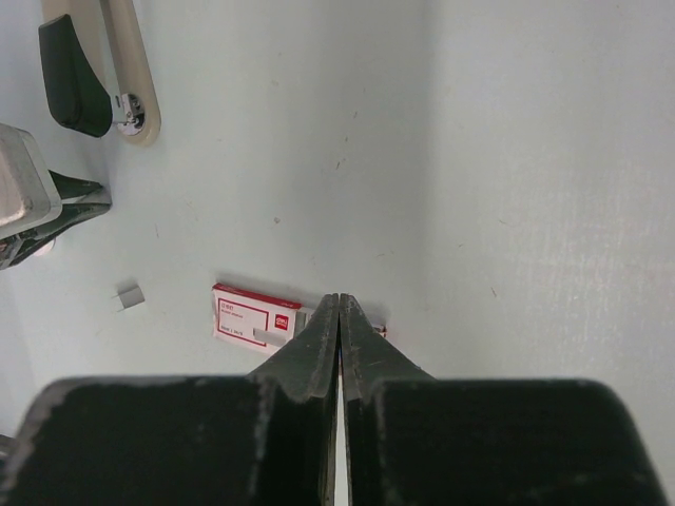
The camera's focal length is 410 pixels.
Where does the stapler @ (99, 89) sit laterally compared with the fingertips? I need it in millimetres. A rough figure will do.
148mm left.
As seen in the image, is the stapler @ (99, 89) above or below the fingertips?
Above.
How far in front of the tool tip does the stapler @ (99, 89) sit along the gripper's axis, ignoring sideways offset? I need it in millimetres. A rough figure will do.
157mm.
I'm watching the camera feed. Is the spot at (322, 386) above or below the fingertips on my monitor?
Below.
